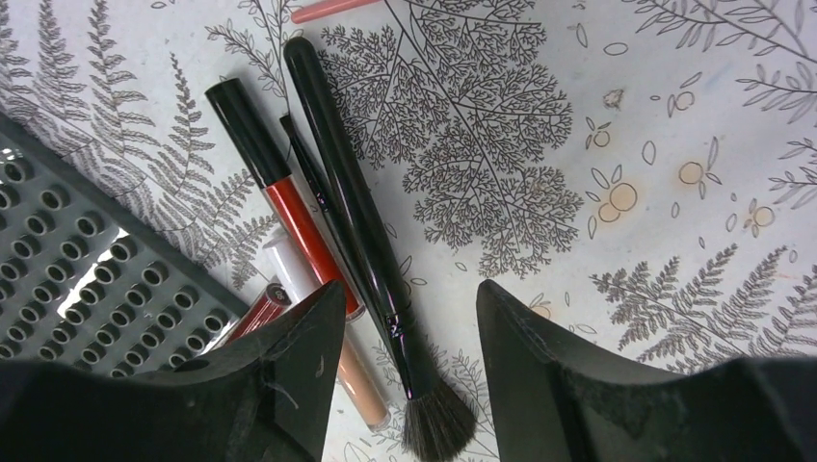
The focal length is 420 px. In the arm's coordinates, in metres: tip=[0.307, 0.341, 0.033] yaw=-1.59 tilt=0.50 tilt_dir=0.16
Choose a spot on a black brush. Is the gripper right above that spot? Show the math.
Black brush: pixel (352, 207)
Spot straight below the gripper: (417, 255)
Error right in the picture: about -0.023 m
Error up in the picture: about 0.024 m
Picture right, in the arm's axes = (cos(yaw), sin(yaw)) = (cos(-1.59), sin(-1.59)) = (-0.019, -1.000)
Picture up, in the arm's axes = (-sin(yaw), cos(yaw)) = (1.000, -0.019)
Move = error right * picture right + error up * picture up = -0.023 * (-0.019, -1.000) + 0.024 * (1.000, -0.019) = (0.024, 0.023) m
New position = tip + move = (0.307, 0.341) + (0.024, 0.023) = (0.331, 0.364) m
Distance to move = sqrt(0.024^2 + 0.023^2) = 0.033 m
Lined up (within 0.02 m)? 0.033 >= 0.02, so no
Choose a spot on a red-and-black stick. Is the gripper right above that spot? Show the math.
Red-and-black stick: pixel (279, 188)
Spot straight below the gripper: (417, 255)
Error right in the picture: about -0.051 m
Error up in the picture: about 0.031 m
Picture right, in the arm's axes = (cos(yaw), sin(yaw)) = (cos(-1.59), sin(-1.59)) = (-0.019, -1.000)
Picture up, in the arm's axes = (-sin(yaw), cos(yaw)) = (1.000, -0.019)
Move = error right * picture right + error up * picture up = -0.051 * (-0.019, -1.000) + 0.031 * (1.000, -0.019) = (0.032, 0.050) m
New position = tip + move = (0.307, 0.341) + (0.032, 0.050) = (0.339, 0.391) m
Distance to move = sqrt(0.032^2 + 0.050^2) = 0.059 m
Lined up (within 0.02 m)? 0.059 >= 0.02, so no
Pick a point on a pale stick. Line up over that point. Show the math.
Pale stick: pixel (360, 386)
Spot straight below the gripper: (417, 255)
Error right in the picture: about -0.026 m
Error up in the picture: about -0.067 m
Picture right, in the arm's axes = (cos(yaw), sin(yaw)) = (cos(-1.59), sin(-1.59)) = (-0.019, -1.000)
Picture up, in the arm's axes = (-sin(yaw), cos(yaw)) = (1.000, -0.019)
Move = error right * picture right + error up * picture up = -0.026 * (-0.019, -1.000) + (-0.067) * (1.000, -0.019) = (-0.067, 0.027) m
New position = tip + move = (0.307, 0.341) + (-0.067, 0.027) = (0.240, 0.368) m
Distance to move = sqrt((-0.067)^2 + 0.027^2) = 0.072 m
Lined up before moving (within 0.02 m)? 0.072 >= 0.02, so no
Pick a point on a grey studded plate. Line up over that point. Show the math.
Grey studded plate: pixel (87, 279)
Spot straight below the gripper: (417, 255)
Error right in the picture: about -0.147 m
Error up in the picture: about -0.014 m
Picture right, in the arm's axes = (cos(yaw), sin(yaw)) = (cos(-1.59), sin(-1.59)) = (-0.019, -1.000)
Picture up, in the arm's axes = (-sin(yaw), cos(yaw)) = (1.000, -0.019)
Move = error right * picture right + error up * picture up = -0.147 * (-0.019, -1.000) + (-0.014) * (1.000, -0.019) = (-0.011, 0.147) m
New position = tip + move = (0.307, 0.341) + (-0.011, 0.147) = (0.296, 0.488) m
Distance to move = sqrt((-0.011)^2 + 0.147^2) = 0.147 m
Lined up before moving (within 0.02 m)? 0.147 >= 0.02, so no
